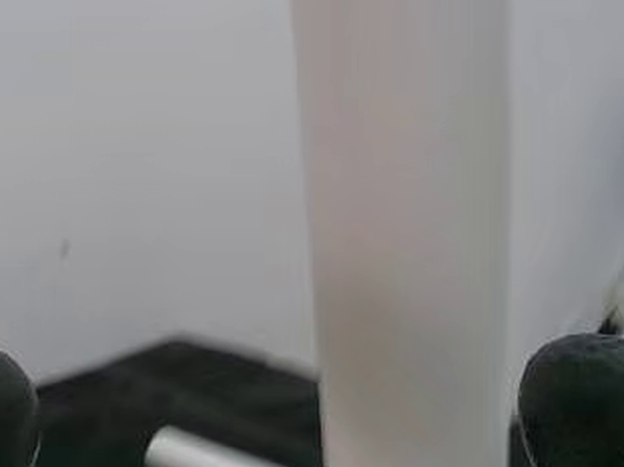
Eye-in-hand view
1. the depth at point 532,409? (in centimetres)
Around 9.9 cm
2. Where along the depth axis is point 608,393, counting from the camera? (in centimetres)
Around 8.7 cm
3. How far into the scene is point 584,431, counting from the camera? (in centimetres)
Around 8.8 cm
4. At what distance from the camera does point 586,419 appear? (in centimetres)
Around 8.8 cm
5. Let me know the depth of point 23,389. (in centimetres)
Around 8.9 cm
